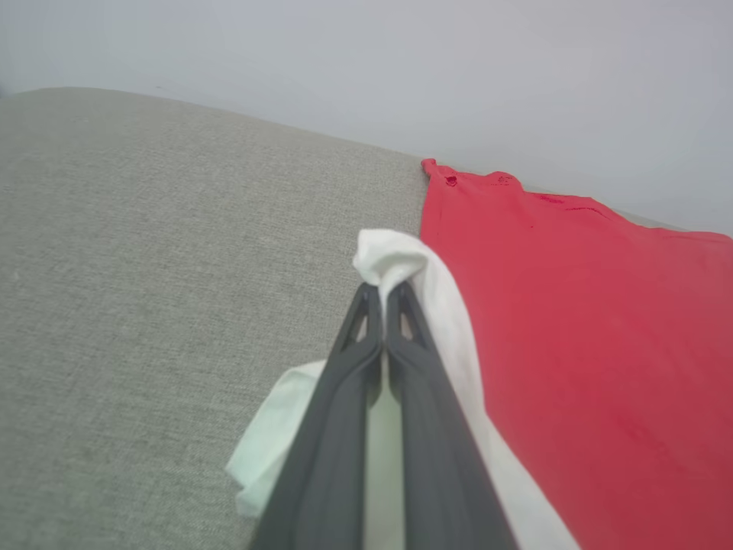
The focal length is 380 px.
- distance camera to the surface at <688, 254>: 32.3 centimetres
- the surface at <631, 261> depth estimate: 29.9 centimetres
- the surface at <390, 111> observed depth: 52.6 centimetres
- line length the surface at <414, 149> to the surface at <688, 254>: 37.3 centimetres
- the surface at <32, 236> depth estimate: 21.9 centimetres
- range to the surface at <414, 149>: 55.7 centimetres
- the surface at <75, 124> compared to the surface at <684, 486>, nearer: the surface at <684, 486>
